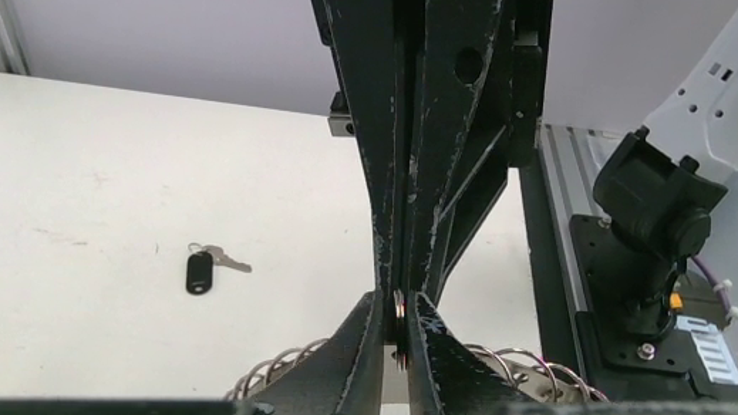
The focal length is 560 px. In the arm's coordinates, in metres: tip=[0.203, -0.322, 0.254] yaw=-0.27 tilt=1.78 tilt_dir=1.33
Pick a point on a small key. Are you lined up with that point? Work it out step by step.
Small key: pixel (216, 252)
Going straight down, the gripper lands at: (388, 336)
Error right in the image ≈ -0.143 m
Error up in the image ≈ 0.280 m
Image right, in the arm's axes = (cos(yaw), sin(yaw)) = (cos(-0.27), sin(-0.27)) = (0.964, -0.267)
Image up, in the arm's axes = (-sin(yaw), cos(yaw)) = (0.267, 0.964)
Move = error right × image right + error up × image up = -0.143 × (0.964, -0.267) + 0.280 × (0.267, 0.964) = (-0.063, 0.308) m
Target = tip + move = (0.203, -0.322) + (-0.063, 0.308) = (0.140, -0.014) m
Distance to move = √((-0.063)² + 0.308²) = 0.314 m
Lined up (within 0.02 m)? 0.314 ≥ 0.02, so no
